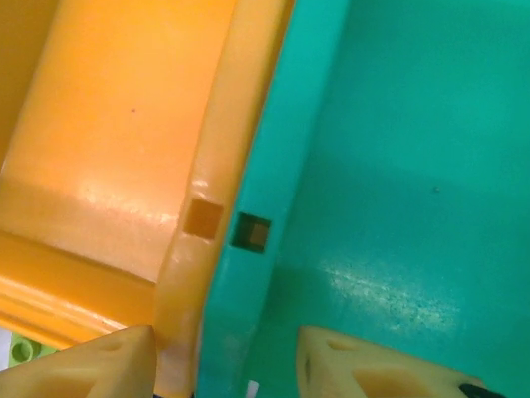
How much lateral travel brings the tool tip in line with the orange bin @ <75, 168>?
left 6 centimeters
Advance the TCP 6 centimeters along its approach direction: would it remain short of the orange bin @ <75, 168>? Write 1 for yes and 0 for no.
1
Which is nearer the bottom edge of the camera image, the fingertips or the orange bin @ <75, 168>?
the fingertips
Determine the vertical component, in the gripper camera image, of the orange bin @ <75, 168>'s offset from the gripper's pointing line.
up 1 centimeter
